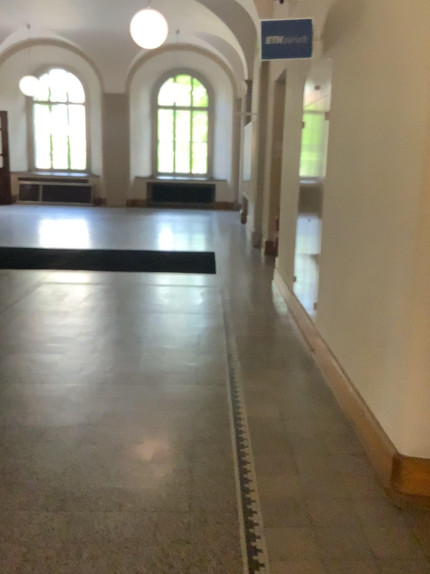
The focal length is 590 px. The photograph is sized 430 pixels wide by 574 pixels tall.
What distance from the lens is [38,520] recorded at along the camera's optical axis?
7.97 feet

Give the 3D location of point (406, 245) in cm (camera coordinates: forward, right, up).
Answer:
(246, 80, 17)

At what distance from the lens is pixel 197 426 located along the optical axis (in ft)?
10.8

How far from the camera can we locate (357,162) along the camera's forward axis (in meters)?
3.40

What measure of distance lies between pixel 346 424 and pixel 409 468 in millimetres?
790

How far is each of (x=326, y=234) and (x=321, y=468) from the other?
1.91 meters

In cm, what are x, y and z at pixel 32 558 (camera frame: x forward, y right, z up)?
(221, -66, -99)

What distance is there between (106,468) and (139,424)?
0.49 metres

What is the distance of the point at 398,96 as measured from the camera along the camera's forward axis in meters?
2.60

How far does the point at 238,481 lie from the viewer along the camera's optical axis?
2742 millimetres

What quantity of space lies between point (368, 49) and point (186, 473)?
2.38 metres

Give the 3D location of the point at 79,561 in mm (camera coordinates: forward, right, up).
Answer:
(2199, -492, -996)

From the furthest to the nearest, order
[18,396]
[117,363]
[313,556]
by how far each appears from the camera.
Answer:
[117,363]
[18,396]
[313,556]

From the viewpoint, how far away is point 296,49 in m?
4.61

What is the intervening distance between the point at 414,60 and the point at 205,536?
2.09m

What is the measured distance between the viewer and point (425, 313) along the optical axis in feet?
8.02

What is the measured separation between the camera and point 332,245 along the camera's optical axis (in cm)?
410

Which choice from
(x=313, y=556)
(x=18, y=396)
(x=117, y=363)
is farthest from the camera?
(x=117, y=363)

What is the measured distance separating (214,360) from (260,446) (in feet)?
4.27

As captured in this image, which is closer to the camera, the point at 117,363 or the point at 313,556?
the point at 313,556

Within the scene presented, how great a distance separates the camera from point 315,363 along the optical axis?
4.27m
